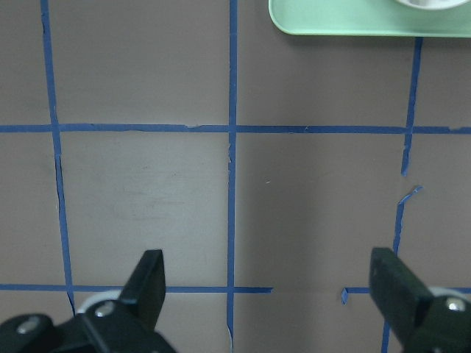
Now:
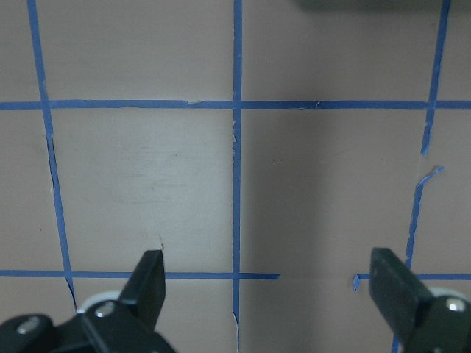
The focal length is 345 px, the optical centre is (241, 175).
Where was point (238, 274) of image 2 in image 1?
[233, 288]
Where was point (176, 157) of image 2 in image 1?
[175, 176]
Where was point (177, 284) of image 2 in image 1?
[174, 298]
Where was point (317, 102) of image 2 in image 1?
[305, 127]
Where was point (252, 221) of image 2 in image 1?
[246, 237]
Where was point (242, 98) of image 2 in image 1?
[237, 123]
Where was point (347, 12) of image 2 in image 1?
[331, 47]
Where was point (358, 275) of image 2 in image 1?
[346, 289]
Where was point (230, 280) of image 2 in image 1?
[225, 294]
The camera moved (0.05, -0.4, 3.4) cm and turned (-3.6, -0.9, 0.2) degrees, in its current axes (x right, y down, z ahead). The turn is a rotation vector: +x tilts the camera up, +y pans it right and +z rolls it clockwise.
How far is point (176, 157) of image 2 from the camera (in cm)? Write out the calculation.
In image 1: (175, 176)
Lens distortion: small
Without the rotation = (175, 176) rotated by (3.6, 0.9, -0.2) degrees = (180, 155)
Parallax in x = 180 - 176 = 4 px, too small to triangulate
Depth by eye ≈ 43.5 cm
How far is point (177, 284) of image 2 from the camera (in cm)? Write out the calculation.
In image 1: (174, 298)
Lens distortion: small
Without the rotation = (174, 298) rotated by (3.6, 0.9, -0.2) degrees = (181, 274)
Parallax in y = 274 - 284 = -10 px
Pixels from centre = 274 - 175 = 99 px
Depth = (focal length * move down - pixels from centre * move ahead) / parallax = (345 * (-0.4) - 99 * 3.4) / (-10) = (-138 - 336.6) / (-10) = -474.6 / (-10) = 47.5 cm
